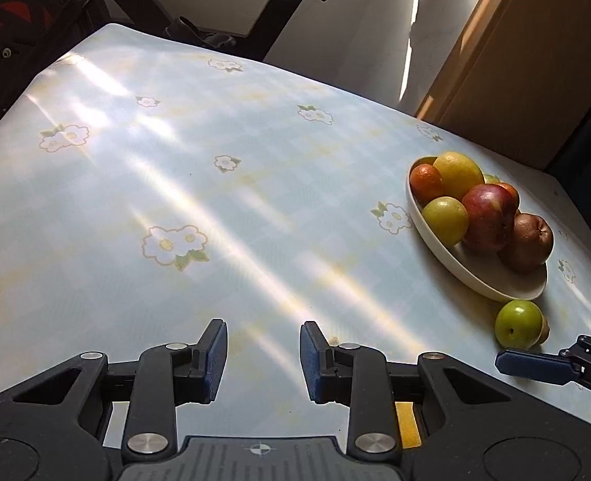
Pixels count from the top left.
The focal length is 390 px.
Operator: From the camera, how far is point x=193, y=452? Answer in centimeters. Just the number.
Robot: 5.7
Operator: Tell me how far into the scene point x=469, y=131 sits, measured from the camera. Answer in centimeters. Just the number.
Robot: 62.2
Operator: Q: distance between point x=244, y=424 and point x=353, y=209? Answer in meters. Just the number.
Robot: 0.215
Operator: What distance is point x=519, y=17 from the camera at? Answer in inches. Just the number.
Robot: 17.9
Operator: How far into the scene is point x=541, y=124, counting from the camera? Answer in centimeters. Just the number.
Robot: 60.9
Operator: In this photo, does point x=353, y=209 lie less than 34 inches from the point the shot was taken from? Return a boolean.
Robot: true
